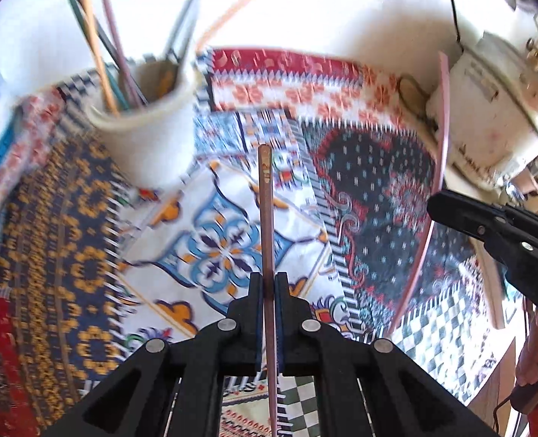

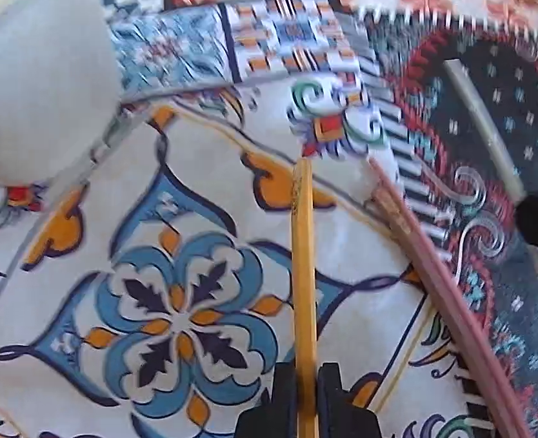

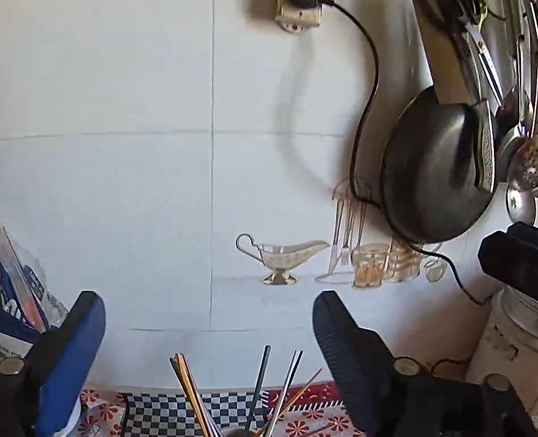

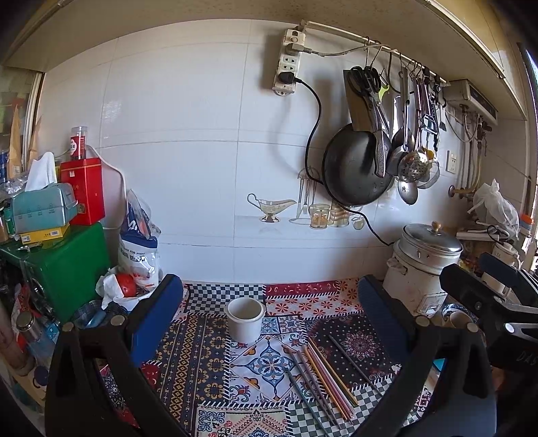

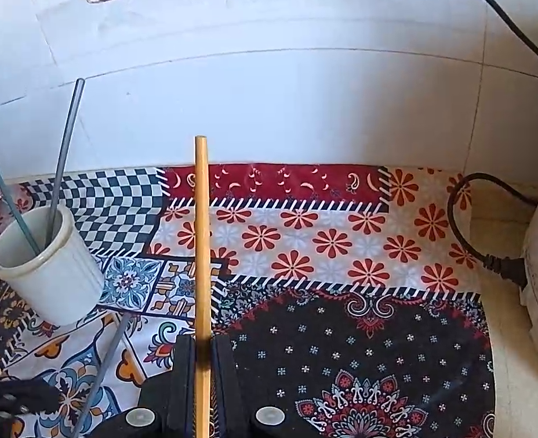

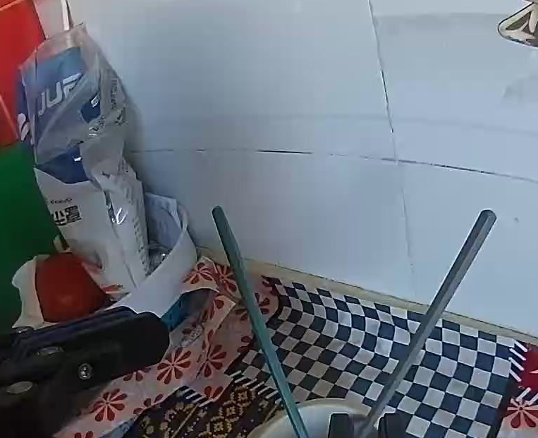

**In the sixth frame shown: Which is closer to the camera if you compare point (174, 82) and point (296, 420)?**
point (296, 420)

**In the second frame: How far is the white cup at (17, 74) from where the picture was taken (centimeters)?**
10.4 cm

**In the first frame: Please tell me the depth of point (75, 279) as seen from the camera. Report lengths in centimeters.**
14.9 cm

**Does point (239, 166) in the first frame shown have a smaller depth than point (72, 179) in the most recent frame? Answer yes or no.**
yes

